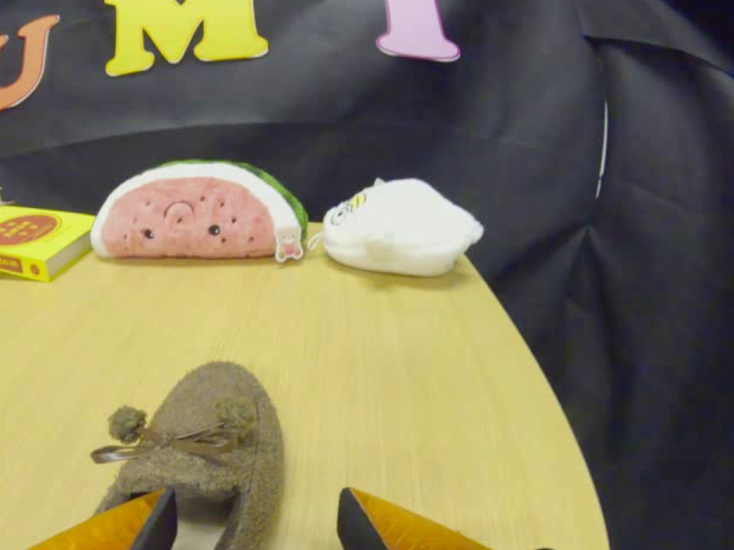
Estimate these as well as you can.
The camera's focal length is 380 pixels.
Question: quick check: point (x=577, y=176) or the light wooden table located at (x=404, y=388) closer to cam?
Answer: the light wooden table located at (x=404, y=388)

Question: quick check: point (x=114, y=523) or point (x=178, y=379) closer to cam?
Answer: point (x=114, y=523)

Question: quick check: point (x=391, y=473) or point (x=18, y=314) closer to cam?
Answer: point (x=391, y=473)

Question: quick check: point (x=328, y=218) or point (x=171, y=377) closer to cam?
Answer: point (x=171, y=377)

